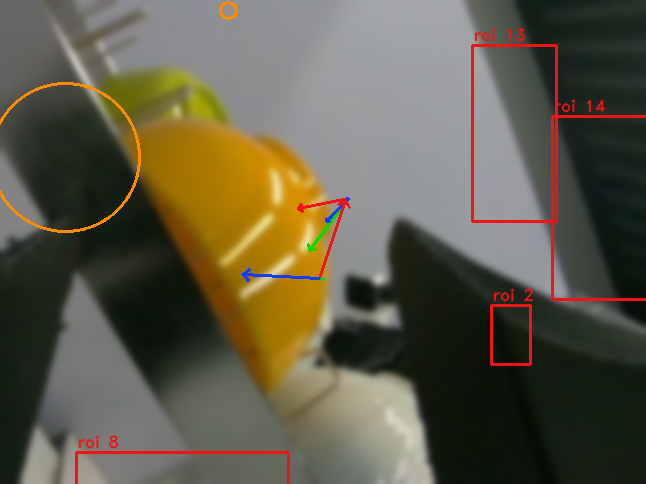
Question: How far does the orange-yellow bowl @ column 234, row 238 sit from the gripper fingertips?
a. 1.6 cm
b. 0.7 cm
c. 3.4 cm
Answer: c.

